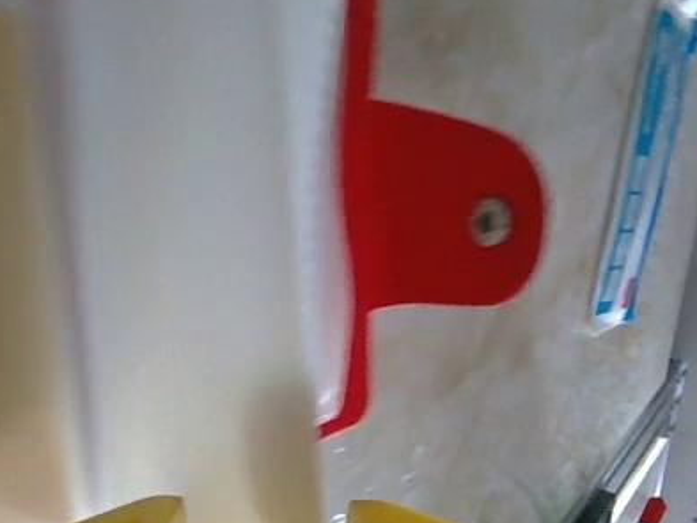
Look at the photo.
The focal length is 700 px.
The pocket leaf at x=222, y=382 is at a depth of 110 millimetres.
Pixel x=403, y=444 is at a depth of 239 millimetres.
Pixel x=564, y=68 is at a depth of 286 millimetres.
Pixel x=619, y=210 is at a depth of 382 millimetres.
Pixel x=139, y=187 is at a depth of 102 millimetres.
Pixel x=355, y=270 is at a depth of 151 millimetres.
Pixel x=22, y=25 is at a depth of 94 millimetres.
